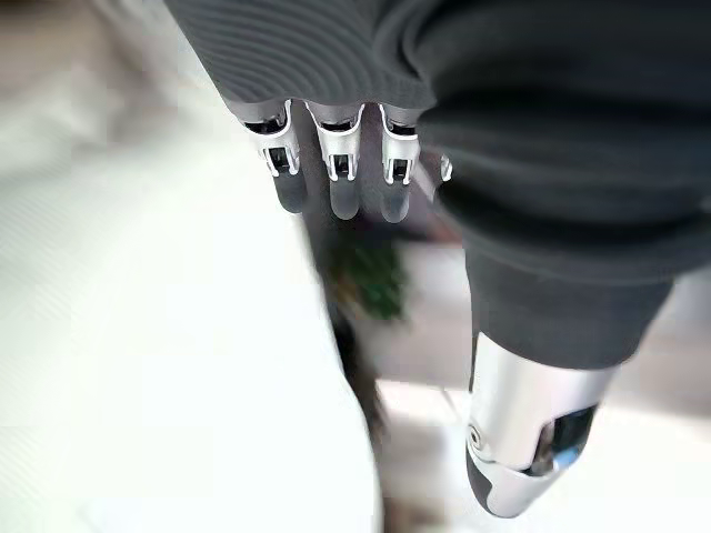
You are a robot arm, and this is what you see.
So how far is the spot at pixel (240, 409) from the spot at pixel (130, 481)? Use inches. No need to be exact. 7
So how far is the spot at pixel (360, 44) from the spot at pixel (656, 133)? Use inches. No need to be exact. 2
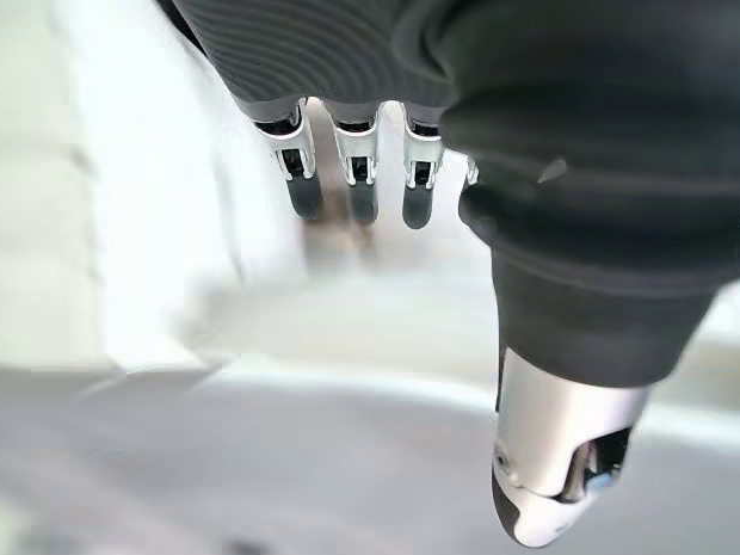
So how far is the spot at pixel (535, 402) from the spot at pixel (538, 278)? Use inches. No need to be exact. 1
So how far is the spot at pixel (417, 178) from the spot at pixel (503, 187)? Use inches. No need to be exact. 4
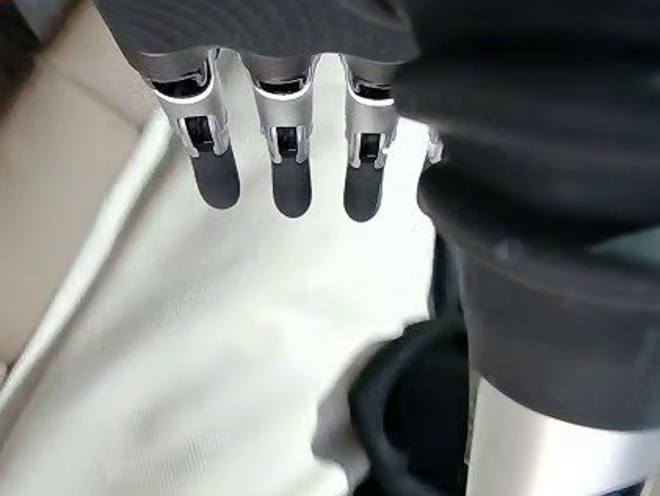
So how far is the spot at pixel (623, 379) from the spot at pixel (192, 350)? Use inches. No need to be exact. 12
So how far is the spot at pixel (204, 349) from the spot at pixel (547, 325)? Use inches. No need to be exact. 12
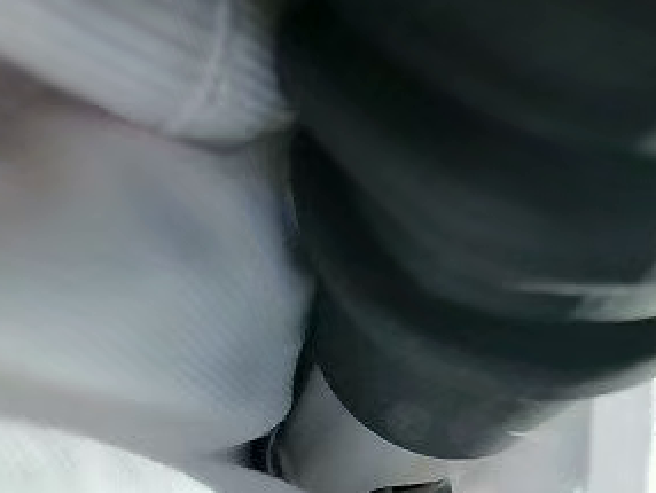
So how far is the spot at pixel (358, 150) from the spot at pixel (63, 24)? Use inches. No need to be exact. 1
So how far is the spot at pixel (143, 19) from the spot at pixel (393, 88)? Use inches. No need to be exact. 1
